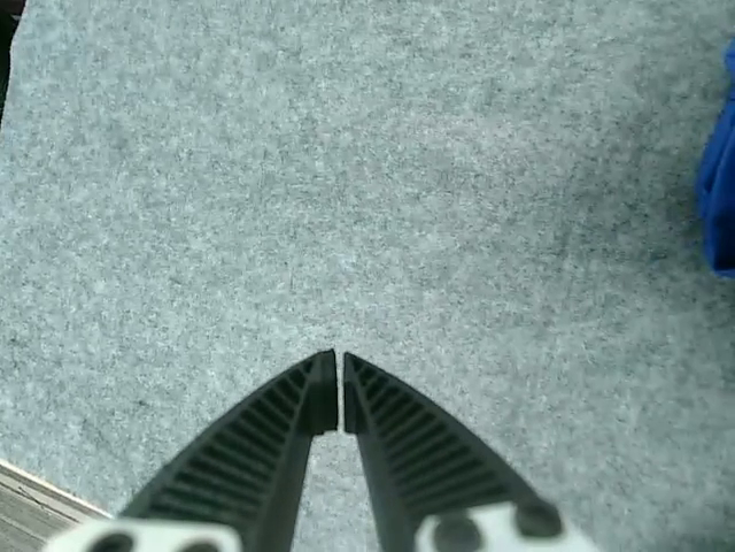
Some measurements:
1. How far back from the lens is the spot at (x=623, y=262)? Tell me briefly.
From the lens, the spot at (x=623, y=262) is about 25.4 centimeters away.
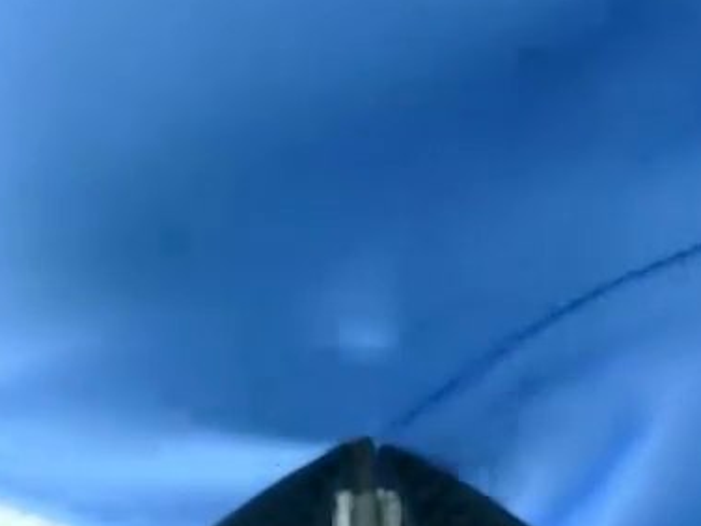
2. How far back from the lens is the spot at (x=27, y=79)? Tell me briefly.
From the lens, the spot at (x=27, y=79) is about 11.7 centimeters away.
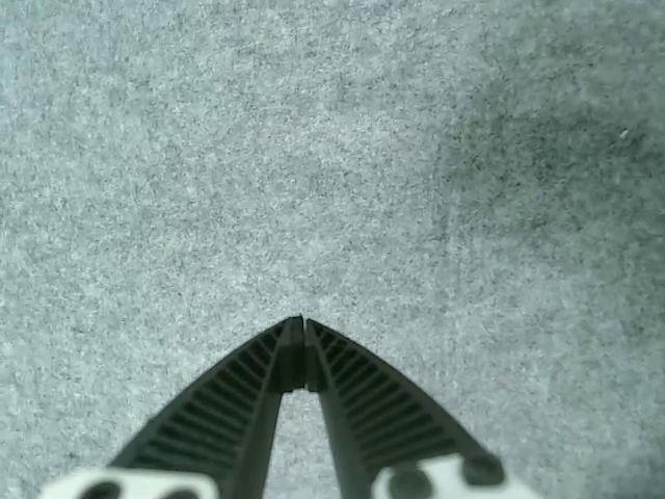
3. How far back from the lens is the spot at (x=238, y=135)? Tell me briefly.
From the lens, the spot at (x=238, y=135) is about 25.2 centimeters away.
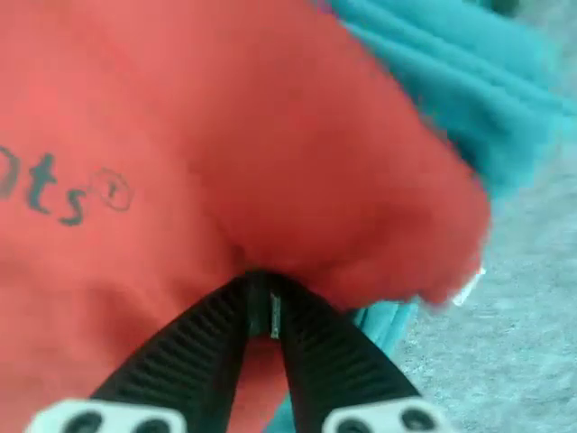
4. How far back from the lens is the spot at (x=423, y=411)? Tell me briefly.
From the lens, the spot at (x=423, y=411) is about 7.4 centimeters away.
